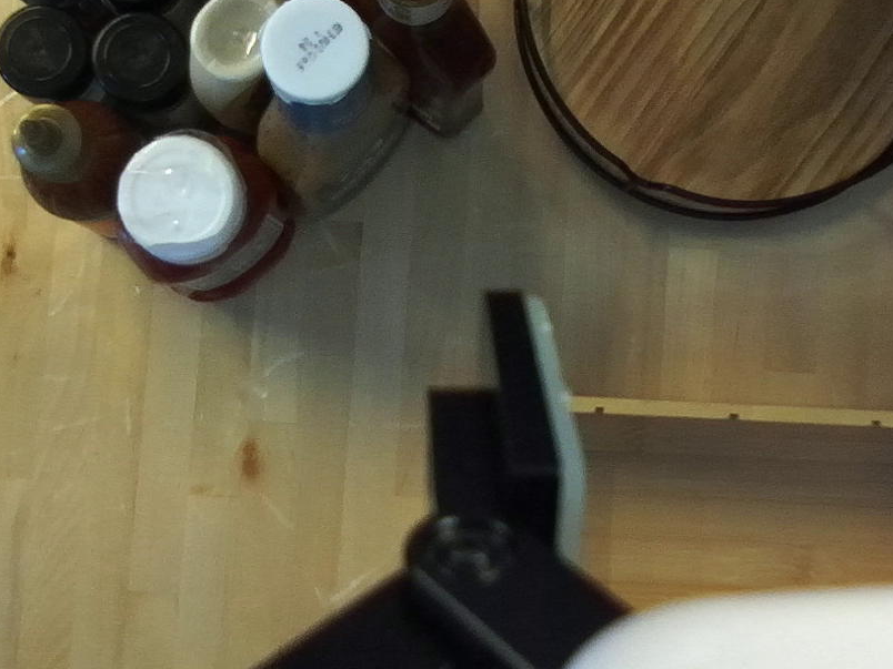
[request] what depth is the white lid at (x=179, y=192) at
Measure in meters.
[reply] 0.494
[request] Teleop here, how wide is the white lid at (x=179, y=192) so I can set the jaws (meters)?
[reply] 0.055
